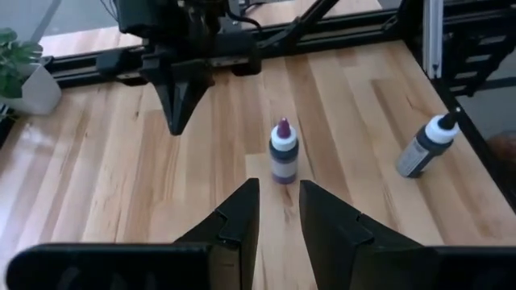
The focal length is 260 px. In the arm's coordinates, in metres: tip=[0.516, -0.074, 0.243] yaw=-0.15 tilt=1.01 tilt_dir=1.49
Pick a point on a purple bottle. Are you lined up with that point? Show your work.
Purple bottle: at (281, 153)
Where the gripper would land if it went straight down: (291, 288)
Error right in the picture ≈ -0.002 m
Error up in the picture ≈ 0.119 m
Picture right, in the arm's axes = (cos(yaw), sin(yaw)) = (cos(-0.15), sin(-0.15)) = (0.989, -0.149)
Picture up, in the arm's axes = (-sin(yaw), cos(yaw)) = (0.149, 0.989)
Move = error right × picture right + error up × picture up = -0.002 × (0.989, -0.149) + 0.119 × (0.149, 0.989) = (0.016, 0.118) m
Goal = tip + move = (0.516, -0.074) + (0.016, 0.118) = (0.532, 0.044) m
Distance to move = √(0.016² + 0.118²) = 0.119 m
Lined up (within 0.02 m)? 0.119 ≥ 0.02, so no
